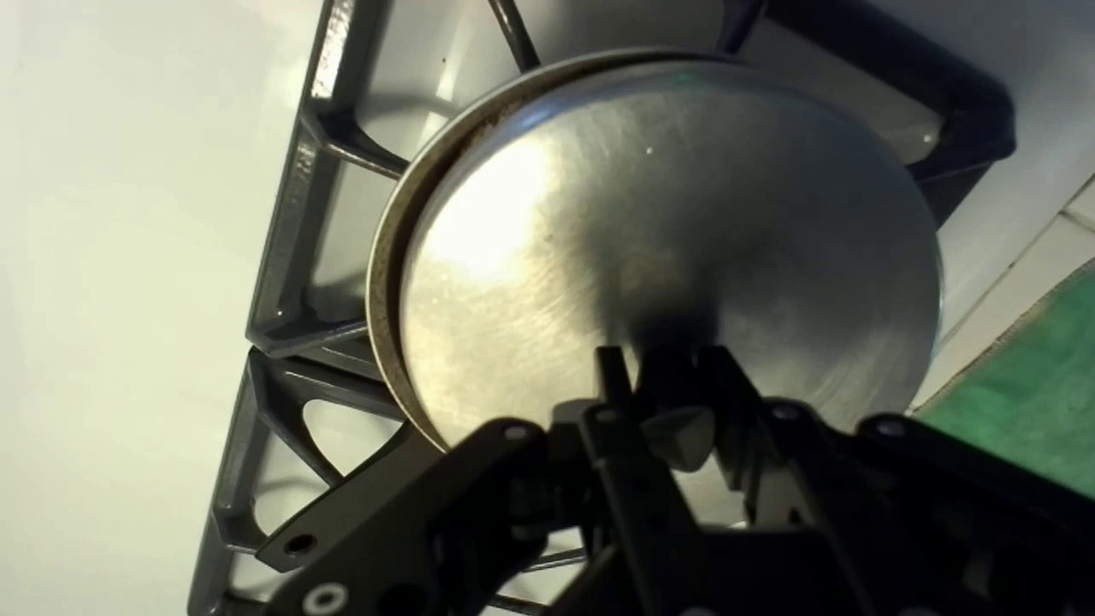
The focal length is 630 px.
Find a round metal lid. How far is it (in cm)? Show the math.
Position in the image: (678, 208)
Edges: (405, 258), (934, 238)
Apparent span = sqrt((934 - 405)**2 + (258 - 238)**2) = 529 px
Physical span ~ 13.2 cm
Distance from the camera = focal length * physical span / apparent span = 630 * 13.2 / 529 = 15.7 cm
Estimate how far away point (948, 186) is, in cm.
25.6
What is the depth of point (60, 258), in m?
0.276
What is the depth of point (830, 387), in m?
0.177
